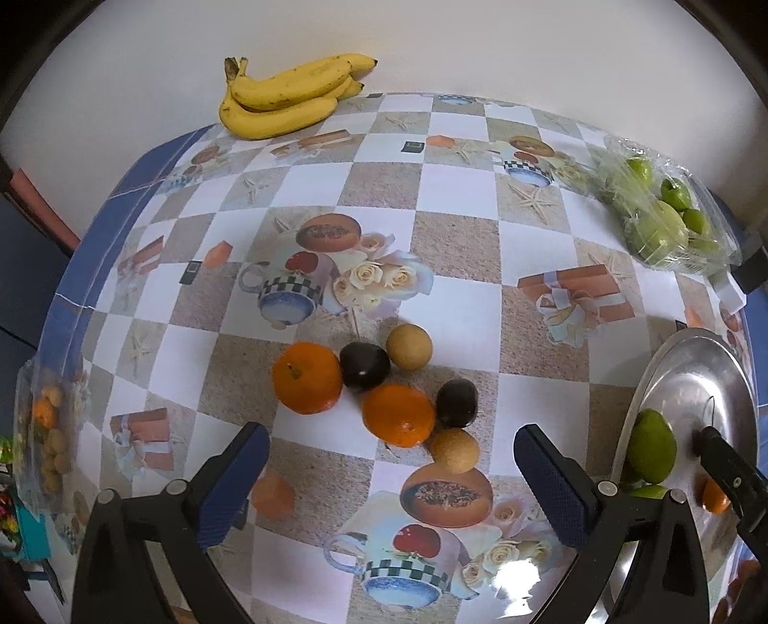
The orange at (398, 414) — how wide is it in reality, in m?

Approximately 0.037 meters.

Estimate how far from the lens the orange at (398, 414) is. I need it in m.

It's roughly 0.137 meters from the lens.

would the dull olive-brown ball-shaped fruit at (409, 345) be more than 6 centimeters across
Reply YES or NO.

NO

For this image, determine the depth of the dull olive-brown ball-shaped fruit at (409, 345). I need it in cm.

Looks like 16.0 centimeters.

